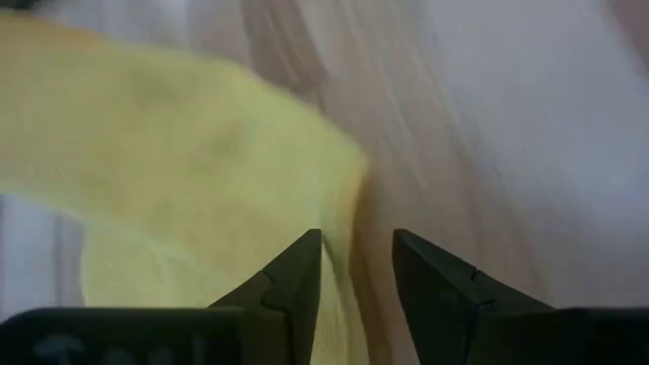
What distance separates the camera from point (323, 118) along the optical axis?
148 millimetres

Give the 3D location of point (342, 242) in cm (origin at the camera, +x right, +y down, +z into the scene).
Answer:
(0.7, 2.3, 13.1)

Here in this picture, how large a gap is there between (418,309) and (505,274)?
4.1cm

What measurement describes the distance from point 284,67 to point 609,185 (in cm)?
14.1

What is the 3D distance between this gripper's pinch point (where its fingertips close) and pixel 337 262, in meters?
0.025

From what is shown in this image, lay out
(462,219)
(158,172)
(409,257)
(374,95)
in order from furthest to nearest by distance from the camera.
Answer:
(158,172) > (374,95) > (462,219) > (409,257)

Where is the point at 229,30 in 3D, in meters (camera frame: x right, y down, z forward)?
(-0.057, -0.093, 0.197)

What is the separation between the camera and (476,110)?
11.7 centimetres

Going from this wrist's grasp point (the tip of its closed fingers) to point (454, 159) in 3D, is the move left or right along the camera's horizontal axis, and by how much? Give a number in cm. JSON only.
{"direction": "right", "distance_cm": 3.6}

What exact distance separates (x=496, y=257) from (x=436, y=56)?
3.06 inches

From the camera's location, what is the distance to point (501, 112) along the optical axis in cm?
11.3

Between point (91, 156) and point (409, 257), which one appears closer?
point (409, 257)

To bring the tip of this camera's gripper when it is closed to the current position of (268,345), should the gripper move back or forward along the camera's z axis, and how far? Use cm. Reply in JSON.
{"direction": "back", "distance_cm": 6.2}

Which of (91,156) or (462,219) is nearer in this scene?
(462,219)

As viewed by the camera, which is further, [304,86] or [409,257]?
[304,86]

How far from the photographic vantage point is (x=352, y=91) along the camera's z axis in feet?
0.471

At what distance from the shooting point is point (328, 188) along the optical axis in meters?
0.137

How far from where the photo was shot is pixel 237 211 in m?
0.155

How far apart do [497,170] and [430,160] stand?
0.023 m

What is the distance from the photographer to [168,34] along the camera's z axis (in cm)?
23.3

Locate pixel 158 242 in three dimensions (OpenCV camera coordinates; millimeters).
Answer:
(-91, 31, 179)

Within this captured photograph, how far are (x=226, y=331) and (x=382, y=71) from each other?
0.412ft

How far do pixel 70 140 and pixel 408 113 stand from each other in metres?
0.207

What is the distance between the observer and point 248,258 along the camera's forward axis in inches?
5.92

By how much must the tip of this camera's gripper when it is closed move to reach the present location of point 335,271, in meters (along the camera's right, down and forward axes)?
(-0.007, 0.015, 0.022)

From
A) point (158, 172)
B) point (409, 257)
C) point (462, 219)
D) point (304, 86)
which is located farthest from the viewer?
point (158, 172)

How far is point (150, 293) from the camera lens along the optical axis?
7.33 inches
